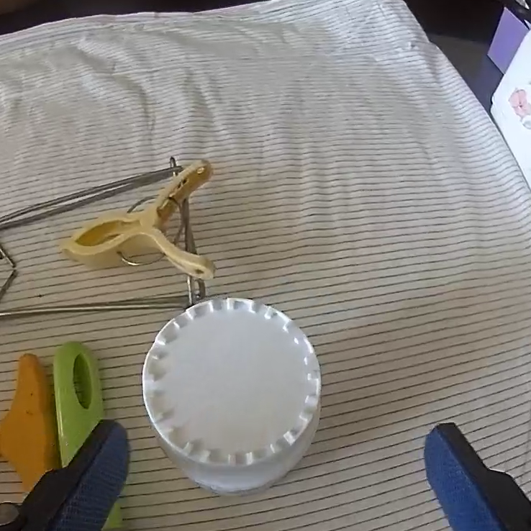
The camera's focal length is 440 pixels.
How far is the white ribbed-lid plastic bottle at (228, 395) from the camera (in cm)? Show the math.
True size ≈ 4.2 cm
Edge pixels: (142, 395), (321, 395)
Size in the image = 321 - 142 = 179 px
Distance = focal length × true size / size in the image = 440 × 4.2 / 179 = 10.3 cm
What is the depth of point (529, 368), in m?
0.21
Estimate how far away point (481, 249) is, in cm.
24.1
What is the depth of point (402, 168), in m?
0.27
